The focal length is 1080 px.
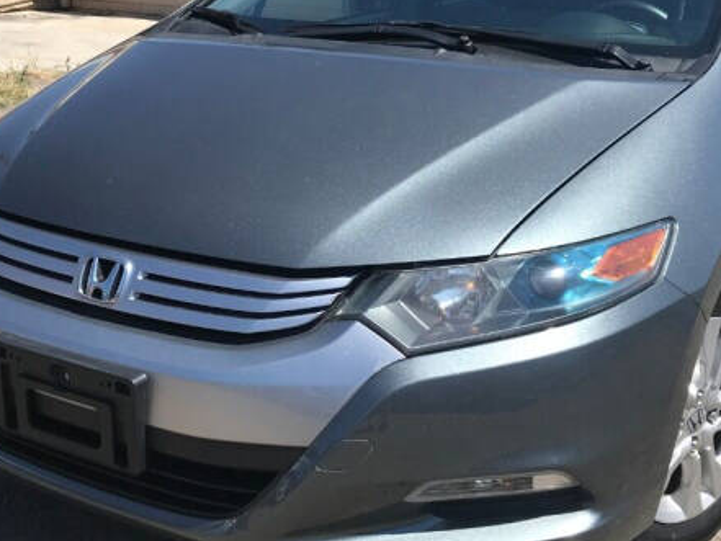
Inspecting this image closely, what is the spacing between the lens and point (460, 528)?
2.09 metres

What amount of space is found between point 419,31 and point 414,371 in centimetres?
127

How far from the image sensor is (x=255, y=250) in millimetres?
2099

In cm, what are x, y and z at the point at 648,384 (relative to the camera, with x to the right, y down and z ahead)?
(57, 23, 213)

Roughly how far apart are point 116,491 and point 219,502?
0.79 feet

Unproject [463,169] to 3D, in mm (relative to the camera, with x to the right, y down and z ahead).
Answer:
(214, -211, 2241)

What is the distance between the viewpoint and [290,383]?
198 cm

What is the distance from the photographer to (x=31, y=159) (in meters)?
2.53

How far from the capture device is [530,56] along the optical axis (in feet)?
9.15

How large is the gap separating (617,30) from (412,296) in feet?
4.10

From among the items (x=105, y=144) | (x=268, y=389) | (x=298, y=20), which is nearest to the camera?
(x=268, y=389)

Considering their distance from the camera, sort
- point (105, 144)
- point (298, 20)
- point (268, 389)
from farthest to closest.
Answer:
point (298, 20)
point (105, 144)
point (268, 389)

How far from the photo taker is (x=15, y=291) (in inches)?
90.2

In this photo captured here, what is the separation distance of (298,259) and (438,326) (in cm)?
30

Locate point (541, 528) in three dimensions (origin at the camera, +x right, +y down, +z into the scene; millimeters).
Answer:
(353, 502, 2105)

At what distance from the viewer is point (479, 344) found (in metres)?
2.01

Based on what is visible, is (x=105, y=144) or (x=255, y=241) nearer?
(x=255, y=241)

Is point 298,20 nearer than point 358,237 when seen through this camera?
No

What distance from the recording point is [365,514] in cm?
205

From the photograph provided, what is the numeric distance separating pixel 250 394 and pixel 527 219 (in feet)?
2.08

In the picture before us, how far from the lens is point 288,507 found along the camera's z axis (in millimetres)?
2038

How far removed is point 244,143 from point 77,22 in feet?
51.2

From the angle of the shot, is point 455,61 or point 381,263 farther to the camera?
point 455,61
